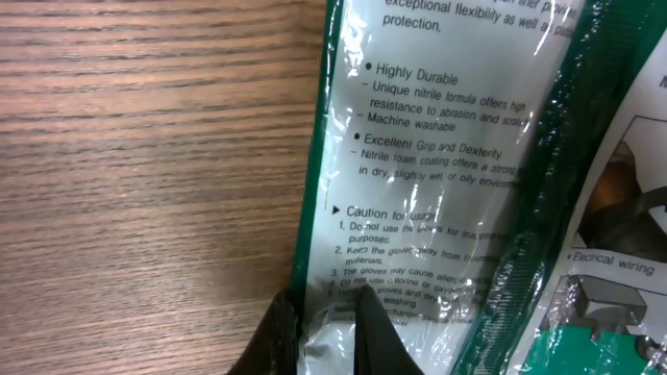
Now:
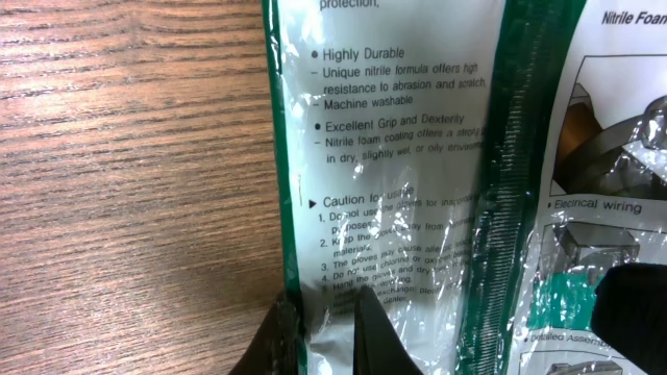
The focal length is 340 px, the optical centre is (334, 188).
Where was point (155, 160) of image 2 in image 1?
[294, 150]
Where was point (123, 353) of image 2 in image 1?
[239, 324]
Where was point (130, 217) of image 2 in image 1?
[265, 200]
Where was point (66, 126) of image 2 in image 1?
[225, 113]
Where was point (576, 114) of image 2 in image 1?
moved
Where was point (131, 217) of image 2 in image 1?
[266, 200]
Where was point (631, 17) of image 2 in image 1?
out of view
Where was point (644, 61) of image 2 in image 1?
out of view
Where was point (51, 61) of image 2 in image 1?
[223, 55]
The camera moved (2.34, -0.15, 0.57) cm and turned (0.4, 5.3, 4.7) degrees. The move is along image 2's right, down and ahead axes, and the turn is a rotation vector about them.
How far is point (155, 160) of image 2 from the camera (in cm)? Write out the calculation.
Match in image 1: (294, 150)
Lens distortion: small
Corrected for the turn = (294, 150) rotated by (-0.4, -5.3, -4.7) degrees = (259, 157)
Disparity in x = 259 − 155 = 104 px
Pixels from centre = 259 − 334 = -75 px
Depth = (focal length × move right − pixels from centre × move ahead) / disparity = (340 × 2.34 − (-75) × 0.57) / 104 = (795.6 − (-42.75)) / 104 = 838.35 / 104 = 8.1 cm
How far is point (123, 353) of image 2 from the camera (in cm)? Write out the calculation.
Match in image 1: (239, 324)
Lens distortion: small
Corrected for the turn = (239, 324) rotated by (-0.4, -5.3, -4.7) degrees = (216, 340)
Disparity in x = 216 − 123 = 93 px
Pixels from centre = 216 − 334 = -118 px
Depth = (focal length × move right − pixels from centre × move ahead) / disparity = (340 × 2.34 − (-118) × 0.57) / 93 = (795.6 − (-67.26)) / 93 = 862.86 / 93 = 9.3 cm
